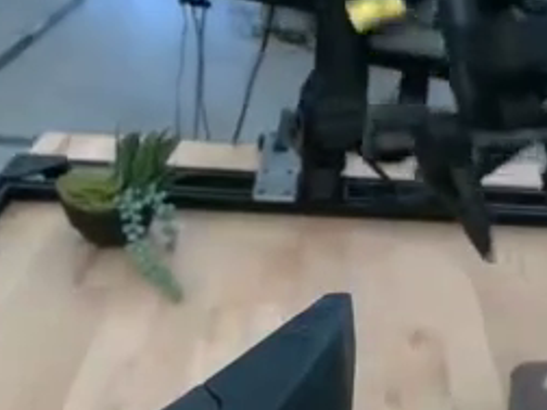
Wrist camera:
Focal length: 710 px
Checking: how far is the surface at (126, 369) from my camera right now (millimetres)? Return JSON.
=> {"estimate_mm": 658}
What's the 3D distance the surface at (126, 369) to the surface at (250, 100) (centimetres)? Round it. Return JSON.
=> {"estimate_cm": 254}
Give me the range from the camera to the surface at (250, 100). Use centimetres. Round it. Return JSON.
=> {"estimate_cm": 312}
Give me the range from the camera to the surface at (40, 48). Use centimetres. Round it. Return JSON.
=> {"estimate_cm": 363}
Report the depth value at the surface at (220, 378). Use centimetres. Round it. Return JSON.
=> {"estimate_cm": 8}
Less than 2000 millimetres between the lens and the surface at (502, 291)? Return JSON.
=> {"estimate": true}
